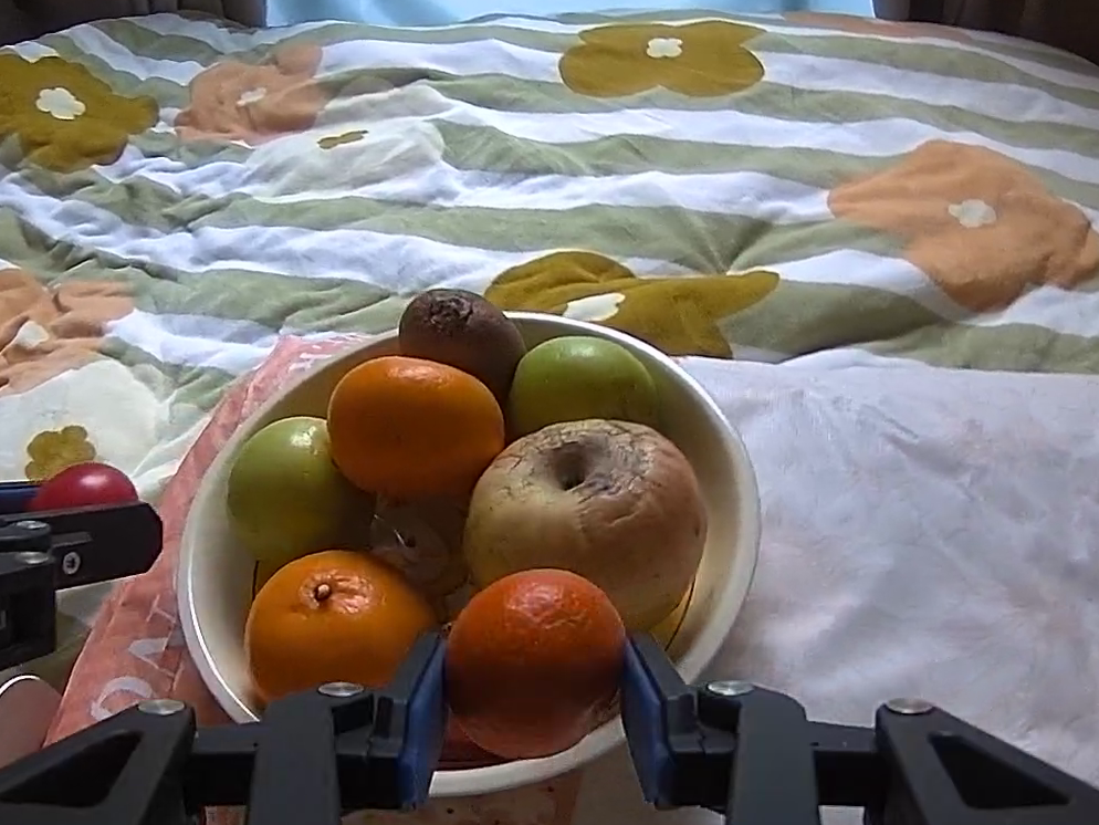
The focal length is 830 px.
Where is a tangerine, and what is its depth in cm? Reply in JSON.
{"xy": [532, 654], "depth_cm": 13.0}
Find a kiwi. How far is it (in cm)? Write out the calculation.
Pixel: (459, 329)
Edge pixels: (405, 307), (518, 362)
Apparent size = √((518 - 405)² + (362 - 307)²) = 126 px
True size ≈ 4.7 cm
Depth = focal length · true size / apparent size = 830 · 4.7 / 126 = 31.0 cm
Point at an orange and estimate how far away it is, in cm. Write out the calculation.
Pixel: (416, 429)
Edge pixels: (327, 427), (504, 427)
Apparent size = 504 - 327 = 177 px
True size ≈ 5.8 cm
Depth = focal length · true size / apparent size = 830 · 5.8 / 177 = 27.2 cm
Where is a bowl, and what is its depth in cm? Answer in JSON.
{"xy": [213, 559], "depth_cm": 28.8}
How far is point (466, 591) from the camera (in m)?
0.261
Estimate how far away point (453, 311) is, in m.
0.295
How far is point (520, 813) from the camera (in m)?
0.240
